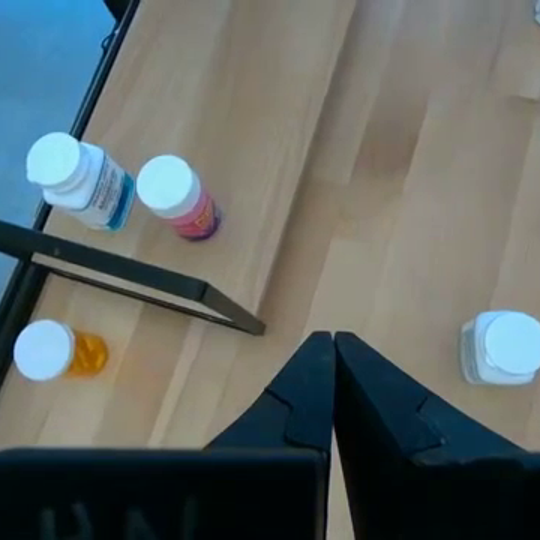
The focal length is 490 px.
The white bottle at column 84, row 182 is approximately 49 mm in width.
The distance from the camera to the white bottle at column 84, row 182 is 332 mm.
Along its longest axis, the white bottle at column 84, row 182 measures 84 mm.
